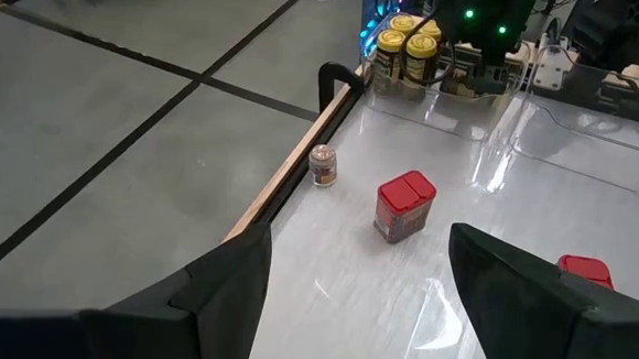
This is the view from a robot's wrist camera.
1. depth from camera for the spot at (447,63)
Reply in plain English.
Roughly 0.600 m.
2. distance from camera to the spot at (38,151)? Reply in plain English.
Estimated at 1.875 m.
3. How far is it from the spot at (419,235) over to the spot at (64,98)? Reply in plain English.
Looks like 2.397 m.
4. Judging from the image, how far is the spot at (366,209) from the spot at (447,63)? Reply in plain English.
roughly 0.296 m
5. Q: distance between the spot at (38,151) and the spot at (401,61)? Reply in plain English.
It's about 2.040 m.
